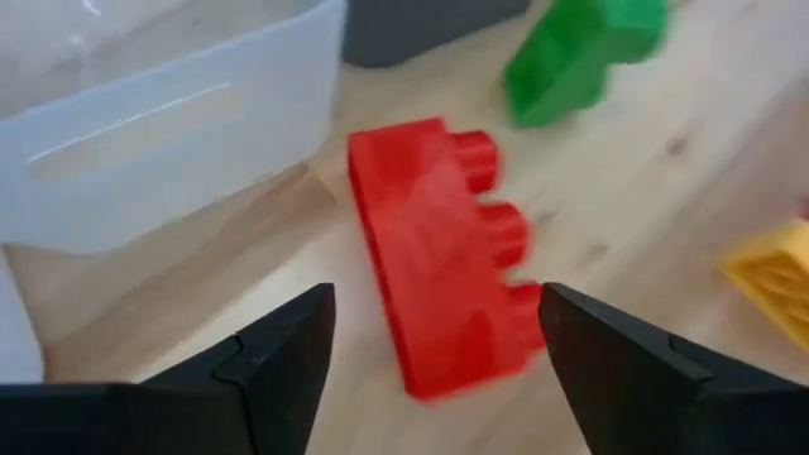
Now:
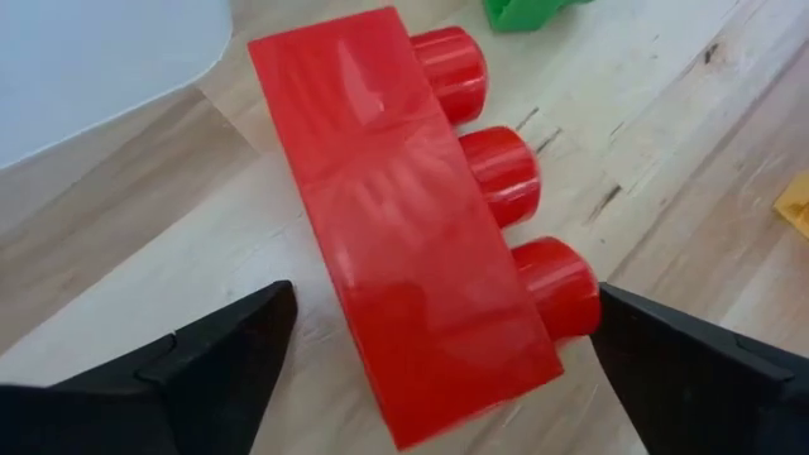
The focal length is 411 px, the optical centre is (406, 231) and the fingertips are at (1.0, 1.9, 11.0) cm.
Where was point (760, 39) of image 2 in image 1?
[714, 139]
